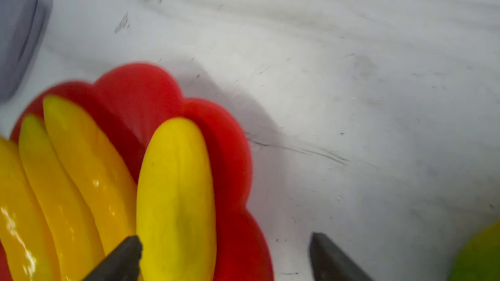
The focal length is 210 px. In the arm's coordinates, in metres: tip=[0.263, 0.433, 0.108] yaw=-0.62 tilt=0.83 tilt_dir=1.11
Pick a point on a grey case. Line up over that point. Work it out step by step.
Grey case: at (6, 32)
Where the gripper would land: (233, 232)
Error right in the picture ≈ -0.273 m
Error up in the picture ≈ 0.204 m
Picture right, in the arm's axes = (cos(yaw), sin(yaw)) = (cos(-0.62), sin(-0.62)) = (0.814, -0.581)
Picture up, in the arm's axes = (-sin(yaw), cos(yaw)) = (0.581, 0.814)
Move = error right · picture right + error up · picture up = -0.273 · (0.814, -0.581) + 0.204 · (0.581, 0.814) = (-0.104, 0.325) m
Target = tip + move = (0.263, 0.433) + (-0.104, 0.325) = (0.159, 0.758) m
Length of the move = √((-0.104)² + 0.325²) = 0.341 m
Lined up already (within 0.02 m)? 0.341 ≥ 0.02, so no
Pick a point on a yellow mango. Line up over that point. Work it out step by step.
Yellow mango: at (175, 219)
Where the gripper would land: (233, 232)
Error right in the picture ≈ -0.032 m
Error up in the picture ≈ 0.009 m
Picture right, in the arm's axes = (cos(yaw), sin(yaw)) = (cos(-0.62), sin(-0.62)) = (0.814, -0.581)
Picture up, in the arm's axes = (-sin(yaw), cos(yaw)) = (0.581, 0.814)
Move = error right · picture right + error up · picture up = -0.032 · (0.814, -0.581) + 0.009 · (0.581, 0.814) = (-0.021, 0.026) m
Target = tip + move = (0.263, 0.433) + (-0.021, 0.026) = (0.242, 0.459) m
Length of the move = √((-0.021)² + 0.026²) = 0.033 m
Lined up already (within 0.02 m)? 0.033 ≥ 0.02, so no
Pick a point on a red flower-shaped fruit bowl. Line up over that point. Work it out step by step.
Red flower-shaped fruit bowl: at (134, 97)
Where the gripper would land: (233, 232)
Error right in the picture ≈ -0.083 m
Error up in the picture ≈ 0.099 m
Picture right, in the arm's axes = (cos(yaw), sin(yaw)) = (cos(-0.62), sin(-0.62)) = (0.814, -0.581)
Picture up, in the arm's axes = (-sin(yaw), cos(yaw)) = (0.581, 0.814)
Move = error right · picture right + error up · picture up = -0.083 · (0.814, -0.581) + 0.099 · (0.581, 0.814) = (-0.010, 0.129) m
Target = tip + move = (0.263, 0.433) + (-0.010, 0.129) = (0.253, 0.562) m
Length of the move = √((-0.010)² + 0.129²) = 0.129 m
Lined up already (within 0.02 m)? 0.129 ≥ 0.02, so no
